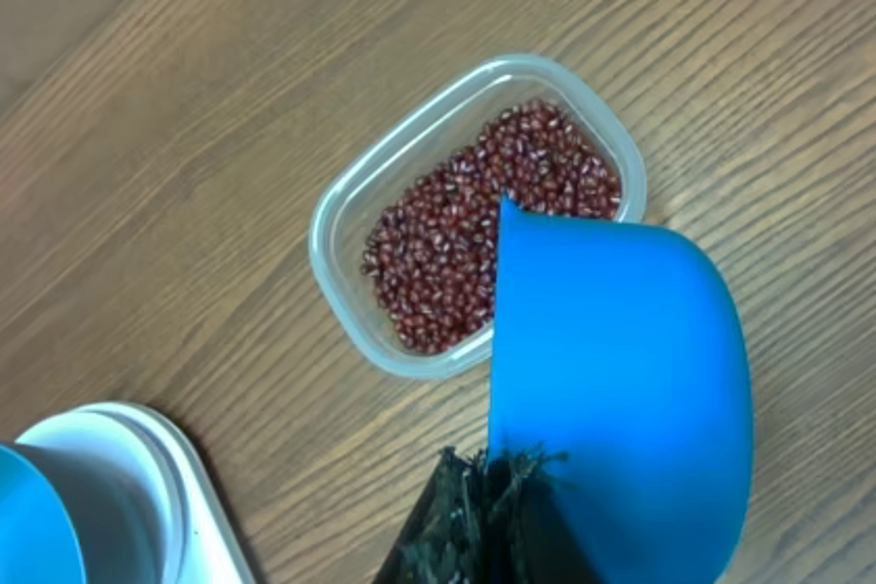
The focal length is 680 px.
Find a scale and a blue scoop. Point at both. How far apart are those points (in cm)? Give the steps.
Scale: pixel (111, 432), depth ~ 38.8 cm
Blue scoop: pixel (622, 368), depth ~ 10.2 cm
Offset across the image ~ 26.2 cm
Depth offset = 38.8 - 10.2 = 28.6 cm
Straight-line distance = sqrt(offset across the image**2 + depth offset**2) = sqrt(26.2**2 + 28.6**2) = 38.8 cm
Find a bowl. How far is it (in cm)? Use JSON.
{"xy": [516, 78], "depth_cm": 33.2}
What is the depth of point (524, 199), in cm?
33.7
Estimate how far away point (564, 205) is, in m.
0.334
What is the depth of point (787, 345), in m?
0.336
